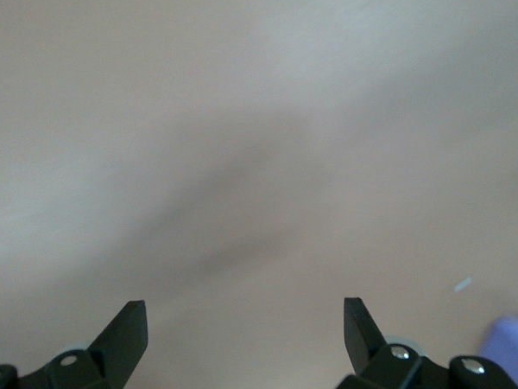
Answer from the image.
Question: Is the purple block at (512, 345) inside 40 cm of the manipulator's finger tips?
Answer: yes

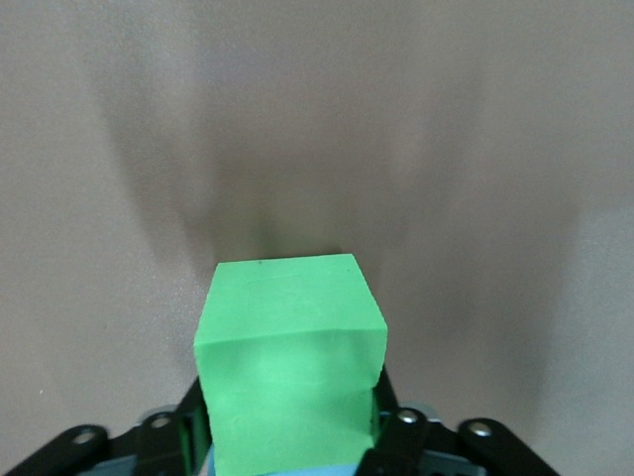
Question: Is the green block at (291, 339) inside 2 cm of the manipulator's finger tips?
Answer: no

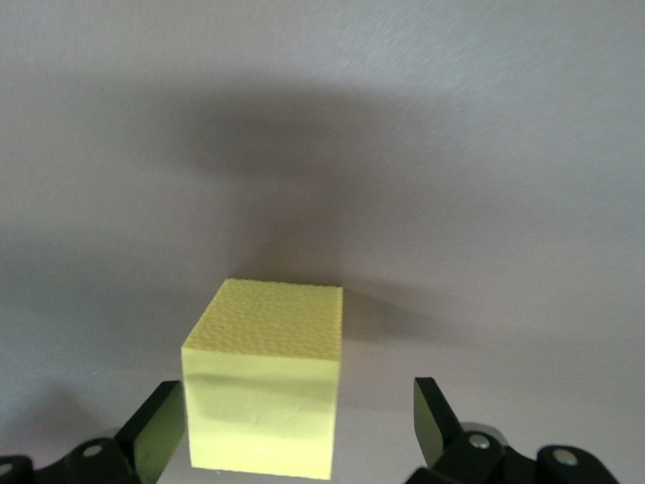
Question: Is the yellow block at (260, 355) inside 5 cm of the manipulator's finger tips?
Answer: yes

